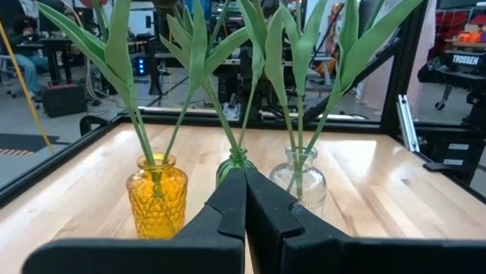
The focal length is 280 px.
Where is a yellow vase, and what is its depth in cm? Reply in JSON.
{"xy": [157, 185], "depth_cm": 32.2}
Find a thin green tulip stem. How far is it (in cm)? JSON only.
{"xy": [189, 97], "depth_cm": 30.4}
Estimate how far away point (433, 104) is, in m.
4.254
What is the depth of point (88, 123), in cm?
72.6
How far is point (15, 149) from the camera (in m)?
2.763
